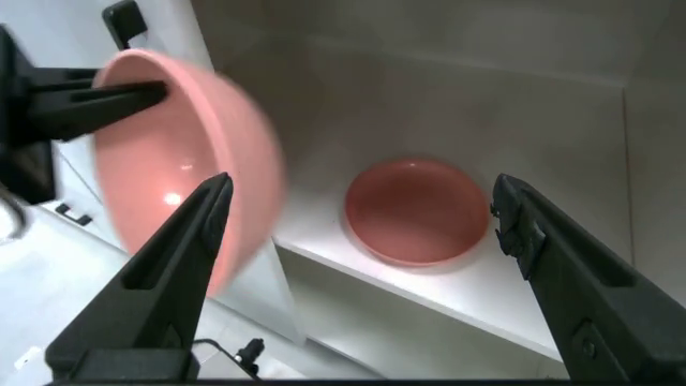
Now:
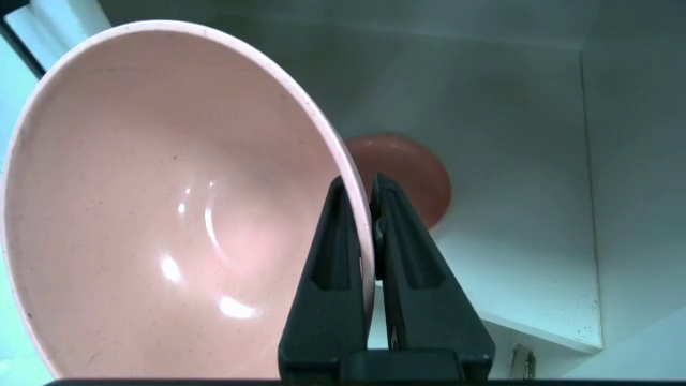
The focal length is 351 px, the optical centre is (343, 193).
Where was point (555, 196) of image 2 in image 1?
[594, 229]
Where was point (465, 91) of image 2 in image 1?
[507, 121]
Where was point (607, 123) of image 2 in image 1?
[651, 161]
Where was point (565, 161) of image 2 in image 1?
[606, 195]
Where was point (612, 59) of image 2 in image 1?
[659, 99]
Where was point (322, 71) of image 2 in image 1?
[368, 93]
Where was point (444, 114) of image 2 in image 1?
[485, 141]
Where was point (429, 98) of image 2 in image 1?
[471, 125]
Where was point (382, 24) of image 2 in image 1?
[427, 52]
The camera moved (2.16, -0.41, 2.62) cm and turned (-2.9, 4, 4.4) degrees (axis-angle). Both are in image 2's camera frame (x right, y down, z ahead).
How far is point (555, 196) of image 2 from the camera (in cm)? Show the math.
Match in image 1: (594, 229)
Lens distortion: small
With the camera's turn undone = (594, 229) rotated by (2.9, -4, -4.4) degrees = (559, 192)
Parallax in x = 559 - 555 = 4 px, too small to triangulate
Depth by eye ≈ 37.3 cm
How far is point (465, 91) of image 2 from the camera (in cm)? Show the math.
Match in image 1: (507, 121)
Lens distortion: small
With the camera's turn undone = (507, 121) rotated by (2.9, -4, -4.4) degrees = (473, 93)
Parallax in x = 473 - 465 = 8 px, too small to triangulate
Depth by eye ≈ 50.9 cm
